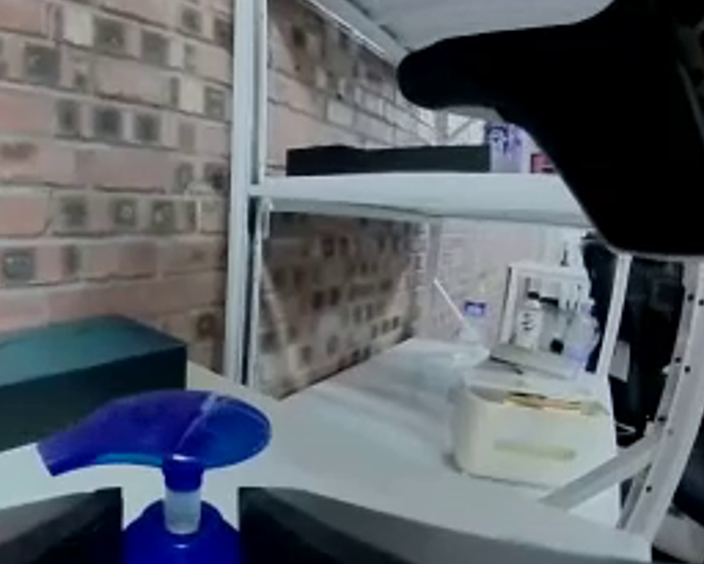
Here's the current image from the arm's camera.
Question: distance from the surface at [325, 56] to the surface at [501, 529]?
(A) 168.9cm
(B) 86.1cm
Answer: (B) 86.1cm

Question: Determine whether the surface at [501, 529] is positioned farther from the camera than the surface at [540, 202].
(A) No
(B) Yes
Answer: (A) No

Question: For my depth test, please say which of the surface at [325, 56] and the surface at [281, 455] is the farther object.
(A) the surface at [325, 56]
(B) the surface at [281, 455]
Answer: (A) the surface at [325, 56]

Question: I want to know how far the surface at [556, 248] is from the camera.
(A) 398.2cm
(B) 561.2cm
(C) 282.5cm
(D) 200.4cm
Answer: (A) 398.2cm

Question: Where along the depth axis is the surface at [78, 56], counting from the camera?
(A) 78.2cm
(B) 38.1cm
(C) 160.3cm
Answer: (B) 38.1cm

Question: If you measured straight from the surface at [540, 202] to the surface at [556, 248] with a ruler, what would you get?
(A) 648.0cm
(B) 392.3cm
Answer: (B) 392.3cm

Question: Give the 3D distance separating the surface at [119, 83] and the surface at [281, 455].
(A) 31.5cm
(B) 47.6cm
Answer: (B) 47.6cm

